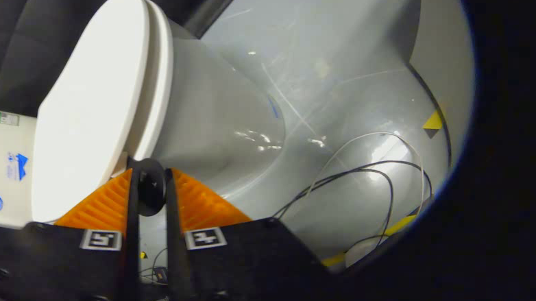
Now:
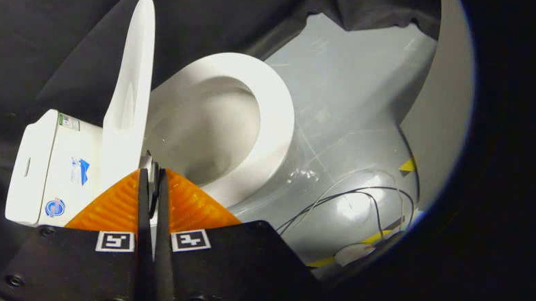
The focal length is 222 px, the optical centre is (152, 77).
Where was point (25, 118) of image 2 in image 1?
out of view
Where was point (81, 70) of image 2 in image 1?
[22, 64]
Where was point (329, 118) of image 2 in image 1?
[309, 67]
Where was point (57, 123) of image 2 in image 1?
out of view
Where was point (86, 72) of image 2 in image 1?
[27, 65]
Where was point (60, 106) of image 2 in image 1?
[18, 105]
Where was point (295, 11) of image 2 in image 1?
out of view
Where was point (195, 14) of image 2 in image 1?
out of view
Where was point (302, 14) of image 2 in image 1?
out of view
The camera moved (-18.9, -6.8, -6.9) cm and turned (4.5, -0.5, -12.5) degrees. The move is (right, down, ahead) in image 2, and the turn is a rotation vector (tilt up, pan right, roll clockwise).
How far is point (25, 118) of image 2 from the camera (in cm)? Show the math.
Same point in image 1: out of view, so can't triangulate
Depth ≈ 86.6 cm
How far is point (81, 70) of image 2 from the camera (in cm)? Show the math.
Same point in image 1: (22, 64)
Lens distortion: too large to triangulate
Depth ≈ 78.0 cm
